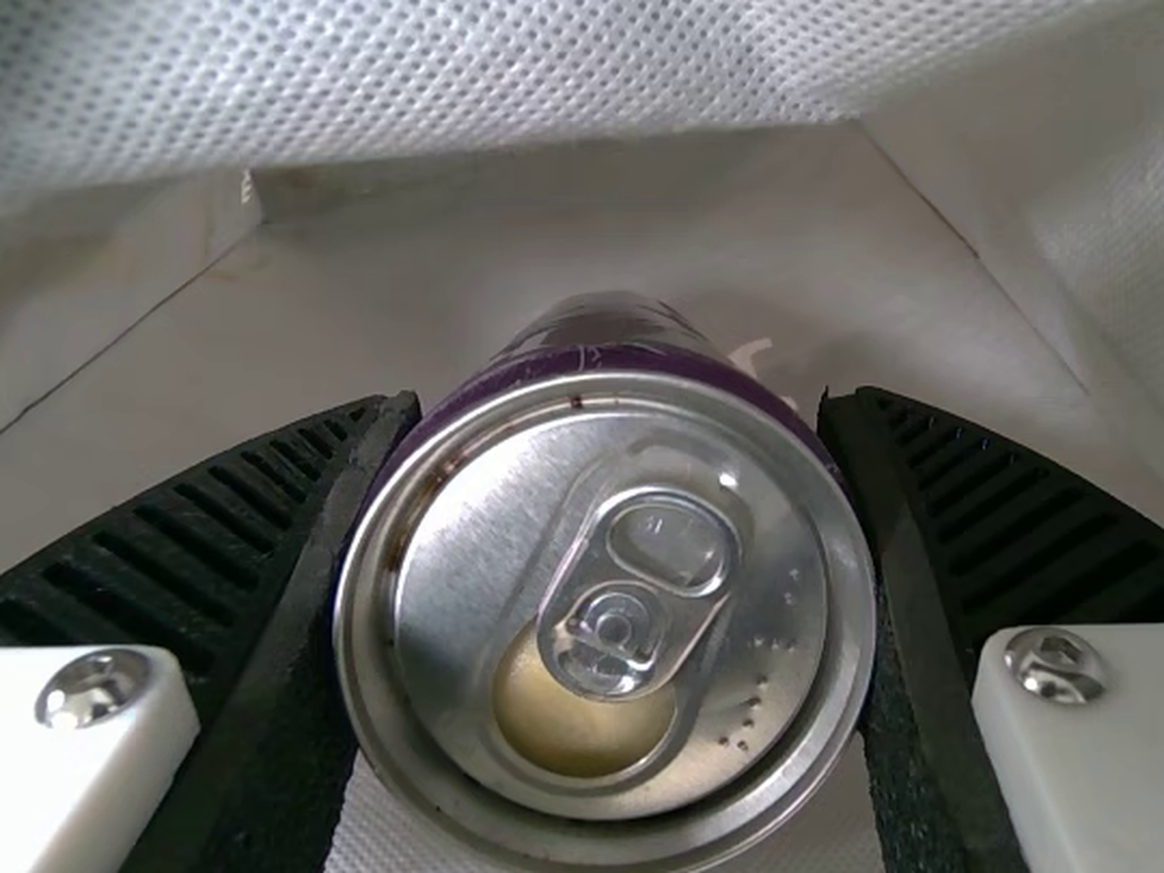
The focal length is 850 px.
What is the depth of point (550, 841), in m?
0.087
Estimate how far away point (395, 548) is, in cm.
8.6
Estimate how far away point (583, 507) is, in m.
0.085
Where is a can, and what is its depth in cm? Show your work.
Pixel: (604, 611)
Opposite edges: (433, 821), (785, 408)
Apparent span = √((785 − 433)² + (821 − 408)²) = 543 px
Actual span ≈ 5.5 cm
Distance = focal length × actual span ÷ apparent span = 850 × 5.5 ÷ 543 = 8.6 cm
